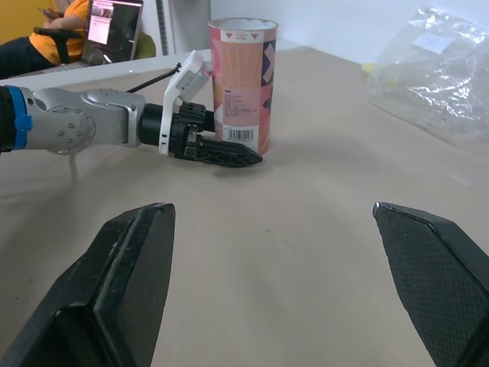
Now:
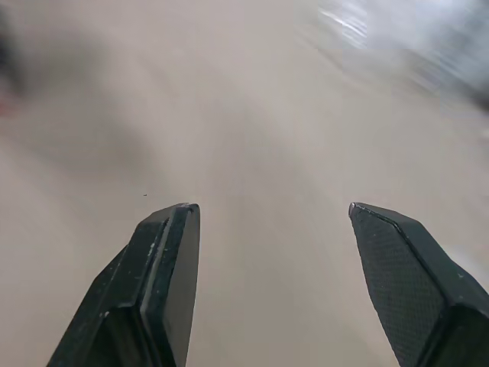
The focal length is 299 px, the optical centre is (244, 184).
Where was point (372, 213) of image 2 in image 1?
on the gripper
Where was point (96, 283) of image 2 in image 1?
on the gripper
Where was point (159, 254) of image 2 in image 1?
on the gripper
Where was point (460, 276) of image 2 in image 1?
on the gripper
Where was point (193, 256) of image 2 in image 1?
on the gripper
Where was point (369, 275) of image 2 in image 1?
on the gripper
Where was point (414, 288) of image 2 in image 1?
on the gripper
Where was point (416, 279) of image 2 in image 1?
on the gripper
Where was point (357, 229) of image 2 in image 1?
on the gripper
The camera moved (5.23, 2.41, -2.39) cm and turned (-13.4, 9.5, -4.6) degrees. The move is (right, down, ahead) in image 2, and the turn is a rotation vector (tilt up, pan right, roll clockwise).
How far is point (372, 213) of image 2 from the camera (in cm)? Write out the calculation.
Same point in image 1: it moves with the camera, so can't triangulate
Depth by eye: about 8.8 cm
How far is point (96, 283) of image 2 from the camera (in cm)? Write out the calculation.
Same point in image 1: it moves with the camera, so can't triangulate
Depth by eye: about 6.1 cm
